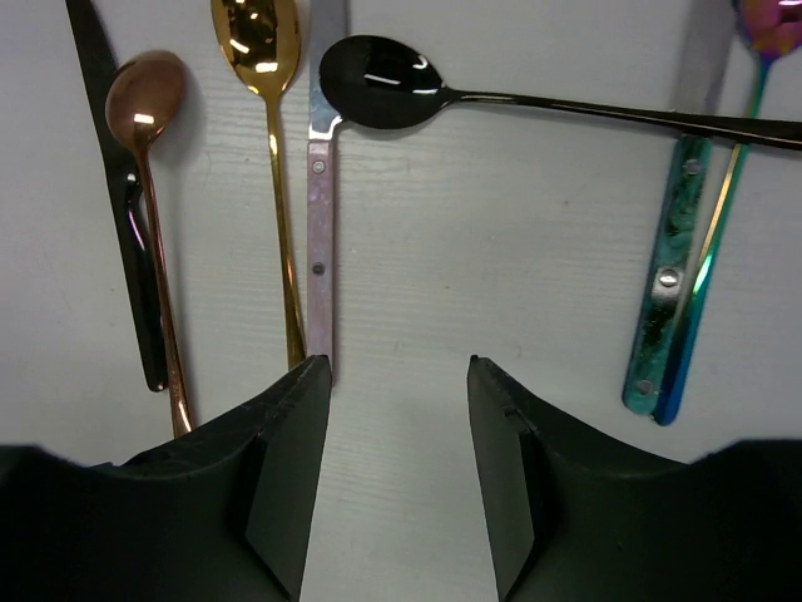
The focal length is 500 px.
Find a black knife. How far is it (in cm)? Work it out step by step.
Pixel: (98, 65)
Endpoints: (110, 196), (141, 189)
Size in the image = √((141 − 110)² + (196 − 189)²) = 32 px
Actual size ≈ 1.6 cm
Distance from the camera = focal length × actual size / size in the image = 500 × 1.6 / 32 = 25.0 cm
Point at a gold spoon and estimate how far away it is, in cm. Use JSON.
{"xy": [257, 30], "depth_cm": 21.1}
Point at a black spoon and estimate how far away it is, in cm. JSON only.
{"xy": [380, 82], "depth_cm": 20.6}
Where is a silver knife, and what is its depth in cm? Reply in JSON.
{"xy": [321, 325], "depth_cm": 22.6}
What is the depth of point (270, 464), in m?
0.086
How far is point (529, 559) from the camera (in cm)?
7.6
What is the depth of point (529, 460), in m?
0.076
